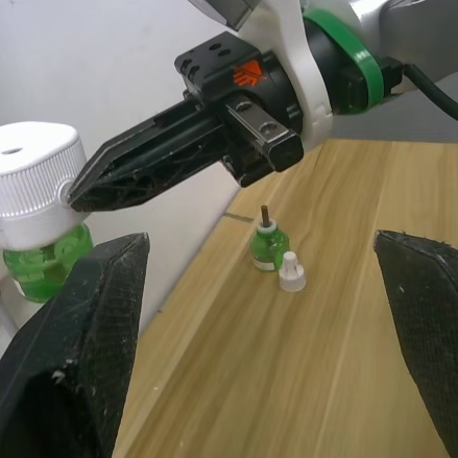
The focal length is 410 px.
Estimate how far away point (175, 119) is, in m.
0.17
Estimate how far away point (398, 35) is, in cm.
18.8
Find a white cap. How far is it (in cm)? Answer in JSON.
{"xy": [291, 271], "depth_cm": 43.9}
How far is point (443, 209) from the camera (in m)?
0.50
